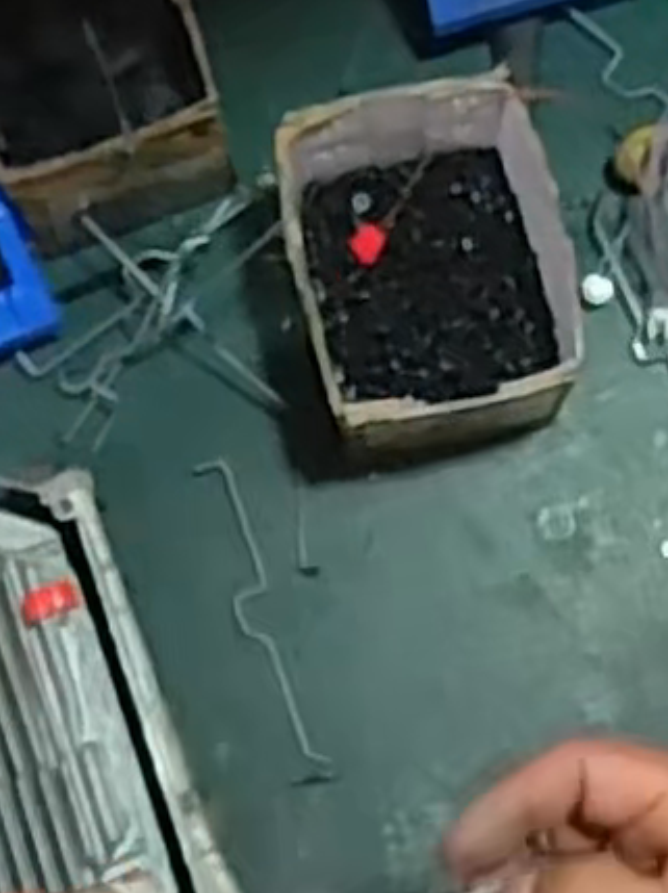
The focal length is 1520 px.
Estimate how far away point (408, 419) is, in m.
0.643
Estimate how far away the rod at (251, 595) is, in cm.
70.1
